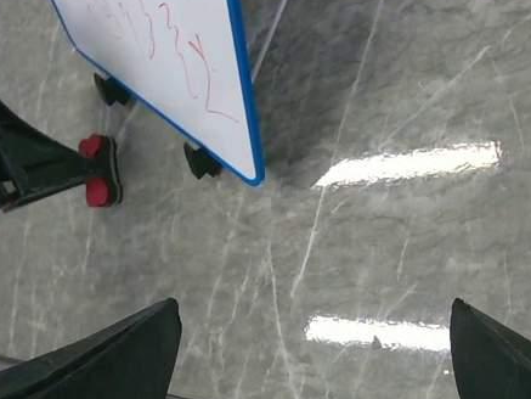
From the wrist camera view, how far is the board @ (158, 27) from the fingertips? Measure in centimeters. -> Measured at the fingertips, my distance to the board @ (158, 27) is 26.8 centimeters.
